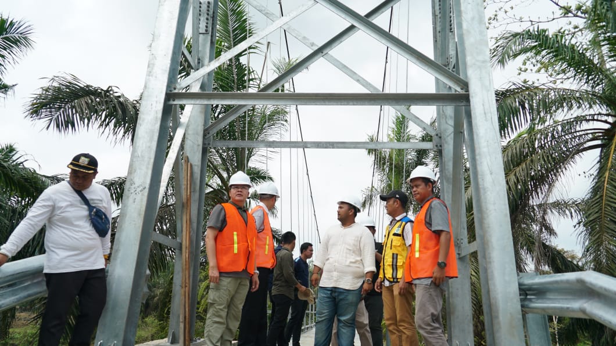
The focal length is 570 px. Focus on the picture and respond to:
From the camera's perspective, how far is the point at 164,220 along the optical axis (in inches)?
478

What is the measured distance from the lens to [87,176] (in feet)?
12.5

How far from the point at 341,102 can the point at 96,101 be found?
9.04 m

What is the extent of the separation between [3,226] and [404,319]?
8.29 m

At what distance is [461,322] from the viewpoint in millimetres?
5008

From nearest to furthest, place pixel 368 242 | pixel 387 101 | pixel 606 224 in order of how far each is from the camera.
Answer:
pixel 387 101 → pixel 368 242 → pixel 606 224

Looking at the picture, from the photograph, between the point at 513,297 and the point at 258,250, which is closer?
the point at 513,297

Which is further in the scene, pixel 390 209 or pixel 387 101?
pixel 390 209

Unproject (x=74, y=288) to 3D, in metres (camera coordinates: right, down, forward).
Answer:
(-1.43, 0.71, 3.46)

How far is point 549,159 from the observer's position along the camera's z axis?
37.3 ft

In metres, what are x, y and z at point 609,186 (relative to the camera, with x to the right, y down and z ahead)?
(5.46, 0.25, 10.25)

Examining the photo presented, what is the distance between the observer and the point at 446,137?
562 cm

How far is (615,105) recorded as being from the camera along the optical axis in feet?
36.3

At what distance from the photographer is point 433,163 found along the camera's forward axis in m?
19.5

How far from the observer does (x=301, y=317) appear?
27.0 feet

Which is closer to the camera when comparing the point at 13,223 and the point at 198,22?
the point at 198,22

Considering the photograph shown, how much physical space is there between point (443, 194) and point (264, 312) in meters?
2.35

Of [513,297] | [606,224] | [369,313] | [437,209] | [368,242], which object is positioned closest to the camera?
[513,297]

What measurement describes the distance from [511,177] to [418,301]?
7.84 m

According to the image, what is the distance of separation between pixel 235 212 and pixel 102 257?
5.74 feet

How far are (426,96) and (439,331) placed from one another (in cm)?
200

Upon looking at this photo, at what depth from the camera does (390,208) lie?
18.4 feet

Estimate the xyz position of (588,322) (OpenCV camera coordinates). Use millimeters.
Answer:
(6230, 3318, 12547)
